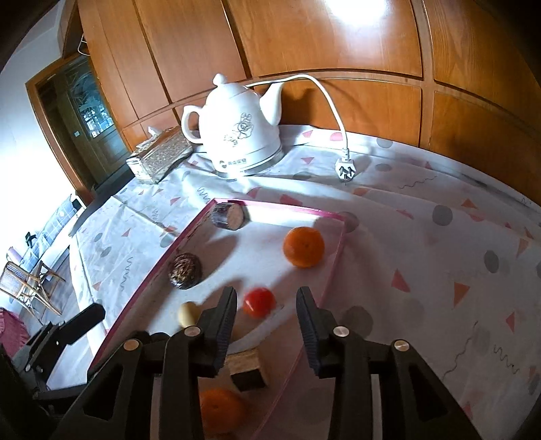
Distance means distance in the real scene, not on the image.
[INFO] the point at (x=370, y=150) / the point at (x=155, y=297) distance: 413 mm
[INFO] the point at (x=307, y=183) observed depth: 283 mm
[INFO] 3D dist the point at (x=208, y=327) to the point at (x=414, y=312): 178 mm
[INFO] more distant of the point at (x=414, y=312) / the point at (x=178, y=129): The point at (x=178, y=129)
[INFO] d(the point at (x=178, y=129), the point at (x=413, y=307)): 629 mm
